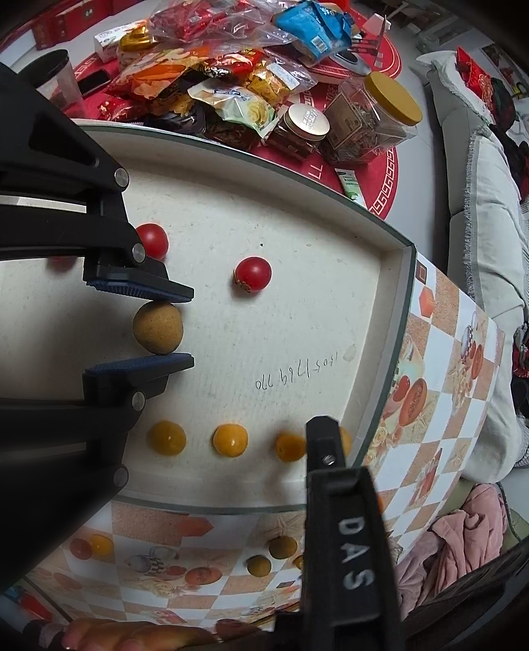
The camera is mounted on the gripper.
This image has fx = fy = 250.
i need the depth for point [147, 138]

10.0 cm from the camera.

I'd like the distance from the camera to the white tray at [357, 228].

It's about 16.0 cm away.

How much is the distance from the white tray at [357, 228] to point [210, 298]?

Roughly 11.5 cm.

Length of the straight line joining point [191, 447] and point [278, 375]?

It's about 7.7 cm.

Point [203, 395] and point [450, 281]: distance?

approx 28.9 cm

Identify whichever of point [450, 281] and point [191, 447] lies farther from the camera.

Point [450, 281], by depth.

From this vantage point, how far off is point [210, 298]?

About 14.6 cm from the camera.

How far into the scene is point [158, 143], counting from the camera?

Somewhere near 10.4 cm.

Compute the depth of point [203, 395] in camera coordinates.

About 15.1 cm from the camera.

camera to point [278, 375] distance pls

Point [278, 375] sits about 16.4 cm away.

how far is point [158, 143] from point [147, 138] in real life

About 0.7 cm apart.

